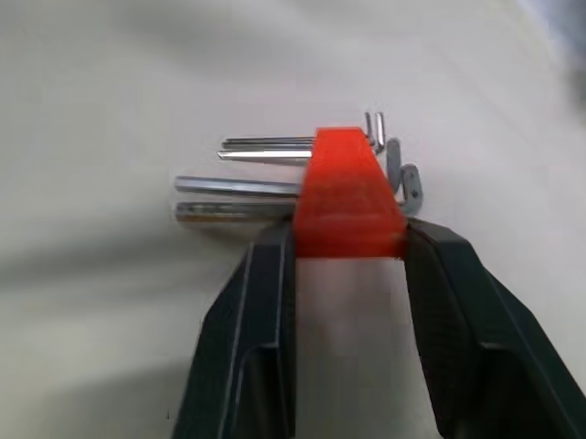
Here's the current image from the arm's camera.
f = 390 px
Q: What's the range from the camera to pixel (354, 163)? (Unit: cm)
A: 11 centimeters or so.
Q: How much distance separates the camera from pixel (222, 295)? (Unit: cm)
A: 7 centimeters or so.
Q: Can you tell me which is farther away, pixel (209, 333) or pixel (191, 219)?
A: Pixel (191, 219) is further away.
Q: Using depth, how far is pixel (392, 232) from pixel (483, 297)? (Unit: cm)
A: Roughly 3 centimeters in a straight line.
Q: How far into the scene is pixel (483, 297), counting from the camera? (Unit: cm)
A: Somewhere near 6 centimeters.
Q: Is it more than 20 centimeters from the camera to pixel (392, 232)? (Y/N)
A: N
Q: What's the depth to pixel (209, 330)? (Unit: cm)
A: 6 centimeters.
